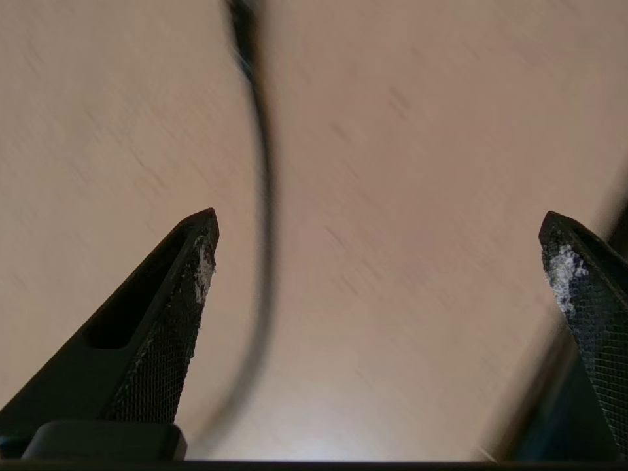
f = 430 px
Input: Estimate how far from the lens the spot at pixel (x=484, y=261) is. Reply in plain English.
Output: It's roughly 185mm from the lens.
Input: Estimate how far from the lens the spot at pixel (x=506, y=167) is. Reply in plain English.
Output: It's roughly 173mm from the lens.
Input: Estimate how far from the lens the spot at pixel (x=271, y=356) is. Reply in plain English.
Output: It's roughly 212mm from the lens.
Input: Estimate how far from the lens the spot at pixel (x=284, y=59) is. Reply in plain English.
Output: It's roughly 176mm from the lens.
